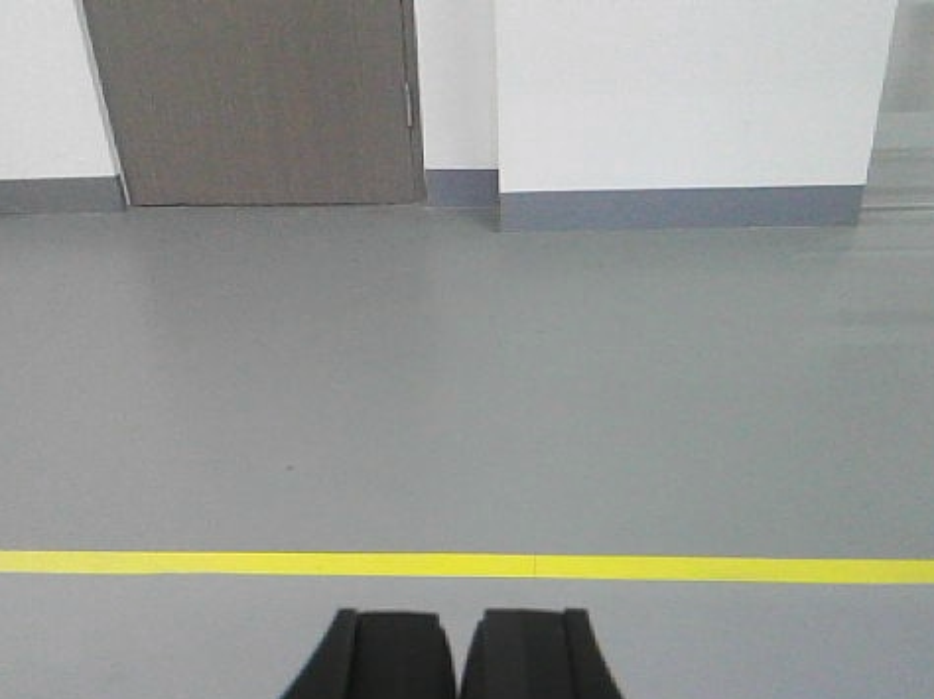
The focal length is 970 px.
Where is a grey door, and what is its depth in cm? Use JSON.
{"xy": [253, 99], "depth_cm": 284.9}
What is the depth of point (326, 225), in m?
2.86
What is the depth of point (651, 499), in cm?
164.2
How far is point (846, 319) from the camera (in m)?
2.15
